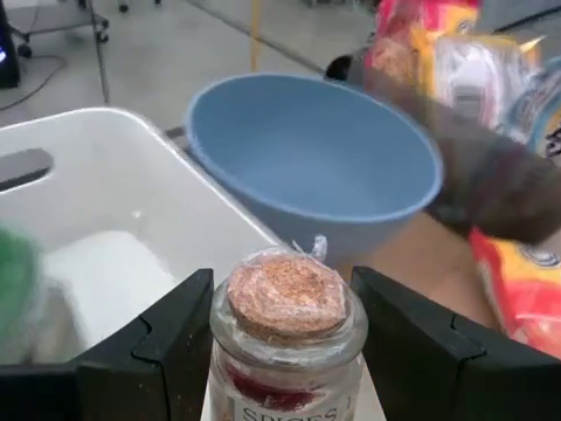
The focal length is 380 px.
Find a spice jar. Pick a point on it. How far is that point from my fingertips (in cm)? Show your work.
Where the fingertips would meet: at (280, 281), depth: about 11.0 cm
Spice jar: at (286, 310), depth: about 8.7 cm
Forward = object depth - fingertip depth = 8.7 - 11.0 = -2.3 cm
Right of the fingertips: about -0.1 cm
Down from the fingertips: about 0.3 cm
Distance = sqrt(forward^2 + right^2 + down^2) = sqrt((-2.3)^2 + (-0.1)^2 + 0.3^2) = 2.3 cm
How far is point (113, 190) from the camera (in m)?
0.210
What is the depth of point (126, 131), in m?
0.189
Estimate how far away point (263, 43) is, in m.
2.851
